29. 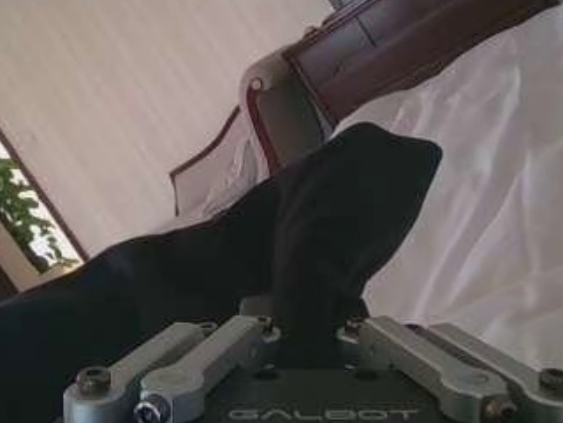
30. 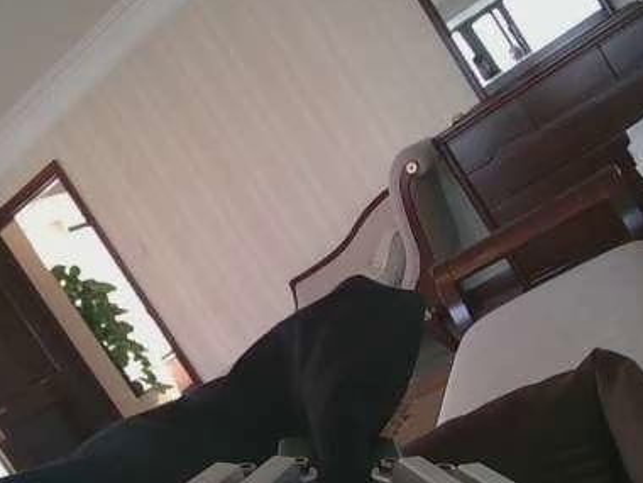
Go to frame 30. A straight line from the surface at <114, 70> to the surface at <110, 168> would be fifty-six centimetres long.
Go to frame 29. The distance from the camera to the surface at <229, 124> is three hundred eighty-four centimetres.
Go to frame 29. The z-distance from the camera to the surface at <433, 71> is three hundred one centimetres.
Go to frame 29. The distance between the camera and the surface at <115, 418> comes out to thirteen centimetres.
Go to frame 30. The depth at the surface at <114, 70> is three hundred eighty-three centimetres.
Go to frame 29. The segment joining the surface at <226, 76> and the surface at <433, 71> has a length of one hundred twenty-seven centimetres.
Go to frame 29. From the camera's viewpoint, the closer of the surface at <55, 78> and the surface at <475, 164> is the surface at <475, 164>.
